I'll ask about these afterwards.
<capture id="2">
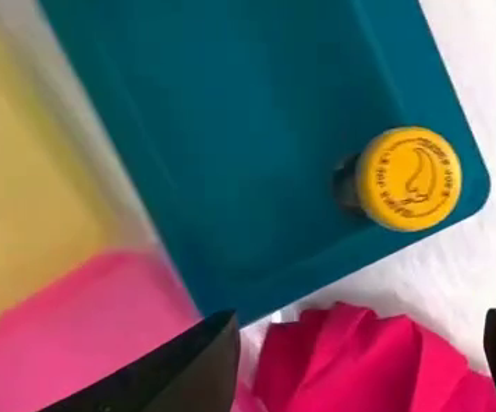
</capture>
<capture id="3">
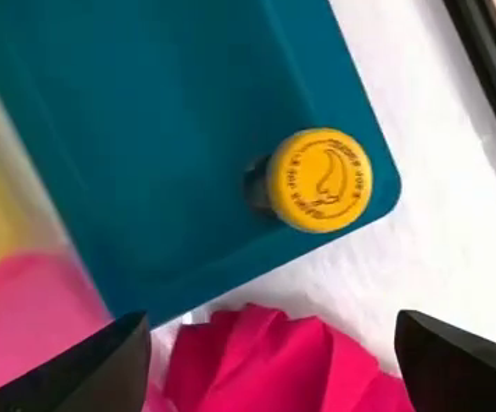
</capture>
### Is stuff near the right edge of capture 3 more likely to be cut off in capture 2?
yes

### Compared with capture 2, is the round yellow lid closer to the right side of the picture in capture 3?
no

